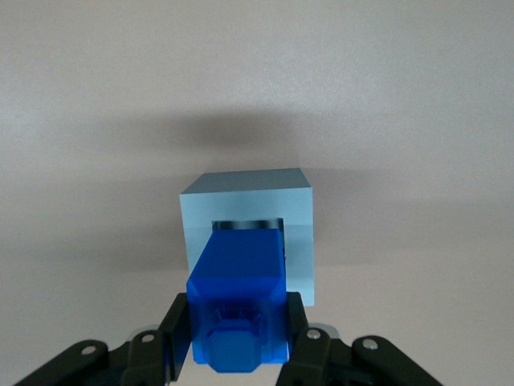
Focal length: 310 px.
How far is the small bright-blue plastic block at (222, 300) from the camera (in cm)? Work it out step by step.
Actual size ≈ 4.4 cm
Edge pixels: (188, 302), (285, 299)
Size in the image = √((285 - 188)² + (302 - 299)²) = 97 px
Distance = focal length · actual size / size in the image = 310 · 4.4 / 97 = 14.1 cm
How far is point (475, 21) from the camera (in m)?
0.26
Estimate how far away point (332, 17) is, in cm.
25.6
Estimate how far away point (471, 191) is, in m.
0.29
